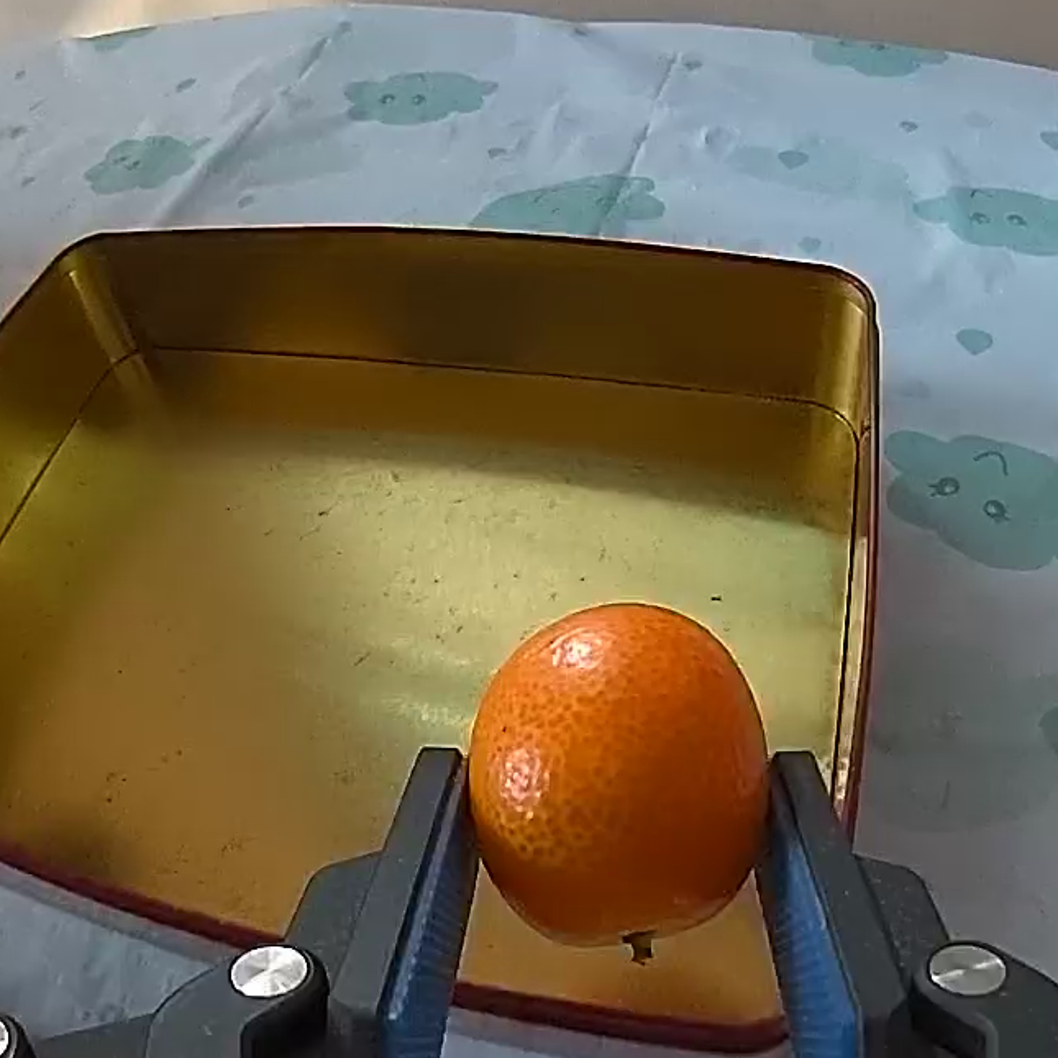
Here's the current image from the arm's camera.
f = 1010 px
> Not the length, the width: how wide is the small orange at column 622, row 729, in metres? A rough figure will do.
About 0.03 m.
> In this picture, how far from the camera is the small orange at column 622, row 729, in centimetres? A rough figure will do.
Depth: 10 cm.
